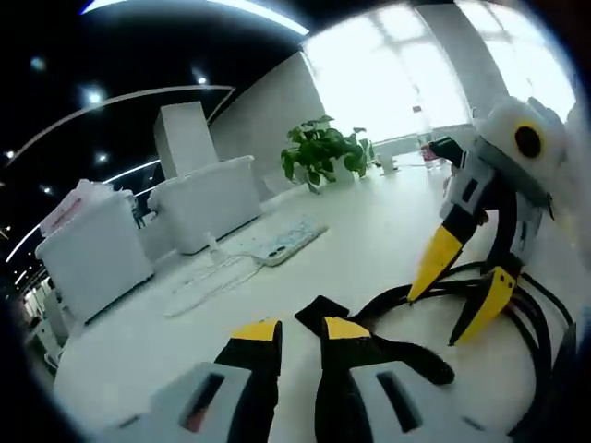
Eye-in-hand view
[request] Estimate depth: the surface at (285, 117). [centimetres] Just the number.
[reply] 265.5
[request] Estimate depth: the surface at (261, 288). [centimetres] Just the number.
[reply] 24.5
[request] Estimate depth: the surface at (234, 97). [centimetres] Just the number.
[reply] 307.0
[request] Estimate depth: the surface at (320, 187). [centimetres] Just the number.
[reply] 96.2
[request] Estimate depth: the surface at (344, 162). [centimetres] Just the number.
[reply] 77.2
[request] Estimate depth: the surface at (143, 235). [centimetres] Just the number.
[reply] 66.5
